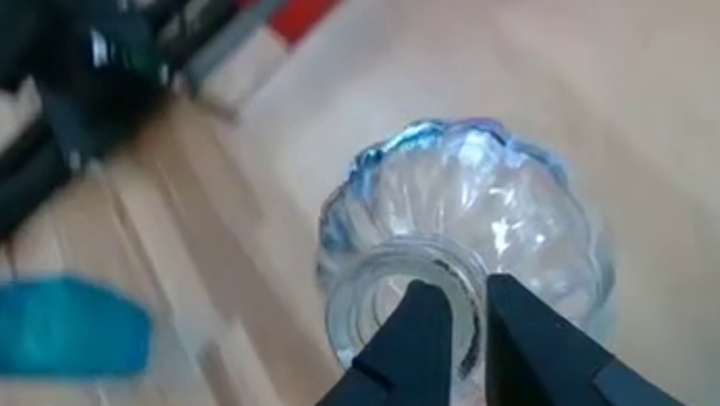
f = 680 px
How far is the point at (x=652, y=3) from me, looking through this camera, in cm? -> 24.9 cm
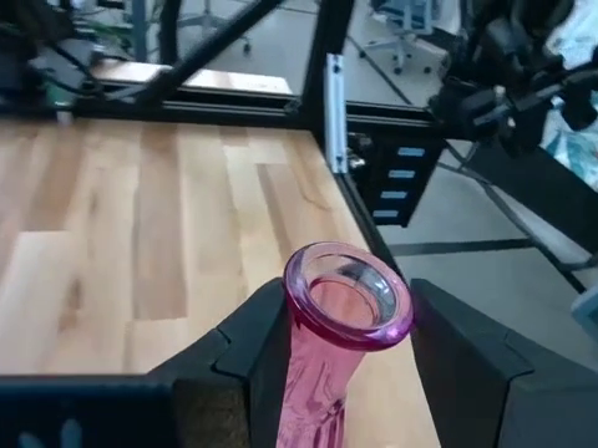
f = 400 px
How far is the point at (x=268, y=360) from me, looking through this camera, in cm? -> 7.1 cm
